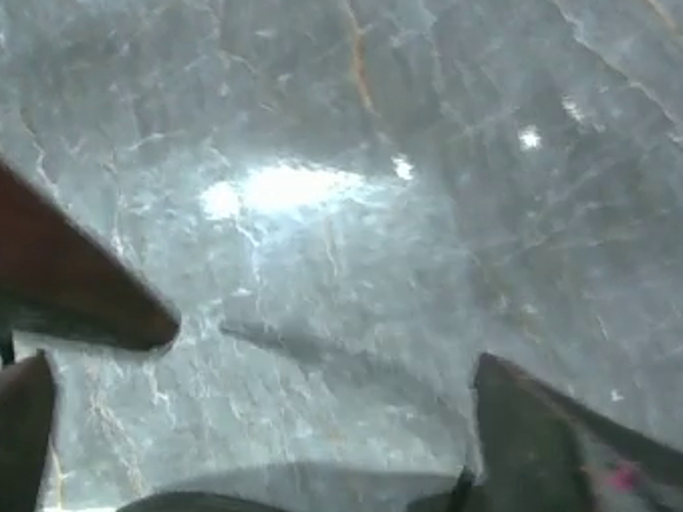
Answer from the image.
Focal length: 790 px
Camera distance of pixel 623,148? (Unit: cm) 27.1 cm
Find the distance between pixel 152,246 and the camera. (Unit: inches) 13.0 in
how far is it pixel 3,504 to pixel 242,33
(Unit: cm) 24.1 cm
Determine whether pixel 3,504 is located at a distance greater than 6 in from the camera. No
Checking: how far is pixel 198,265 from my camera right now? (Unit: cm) 32.2 cm
